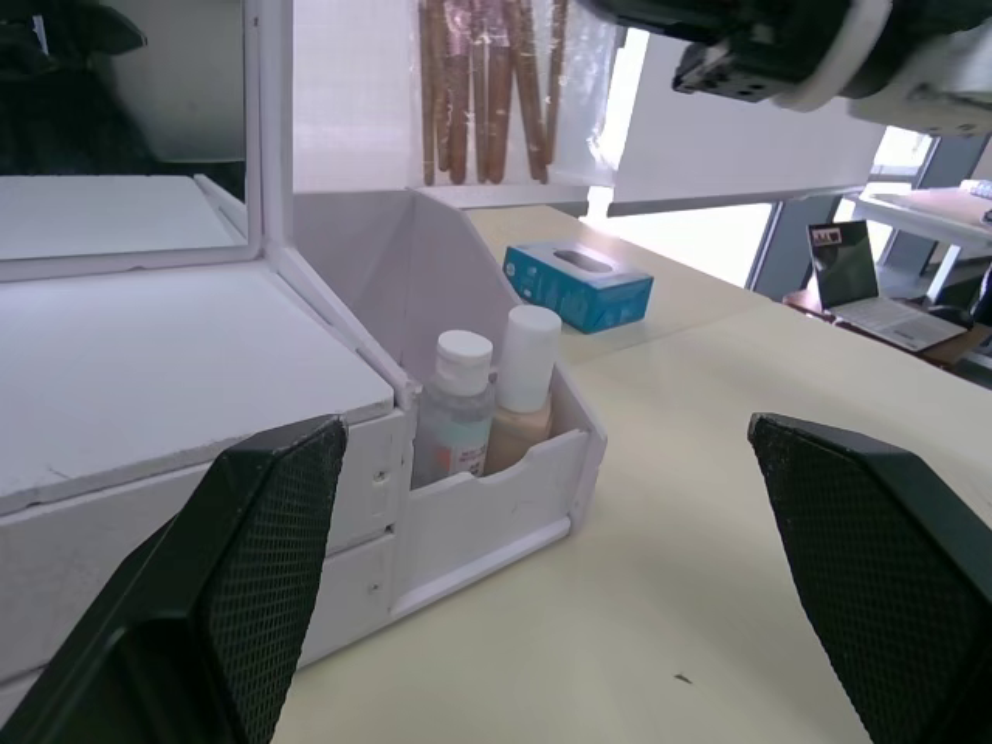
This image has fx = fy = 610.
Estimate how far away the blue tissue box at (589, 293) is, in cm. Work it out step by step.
Real size ≈ 14.5 cm
Edges: (504, 258), (643, 315)
Size in pixels = √((643 − 504)² + (315 − 258)²) = 150 px
Distance = focal length × real size / size in pixels = 610 × 14.5 / 150 = 59.0 cm
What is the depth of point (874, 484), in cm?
7.1
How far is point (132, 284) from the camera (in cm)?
24.1
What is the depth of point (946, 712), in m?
0.06
